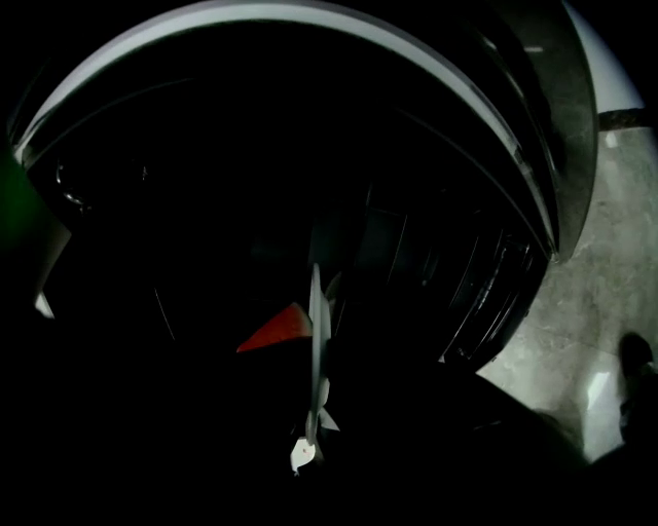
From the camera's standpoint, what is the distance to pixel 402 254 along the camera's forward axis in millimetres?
428

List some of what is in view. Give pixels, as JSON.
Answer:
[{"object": "plate", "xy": [318, 339]}, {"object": "wedge", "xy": [276, 329]}]
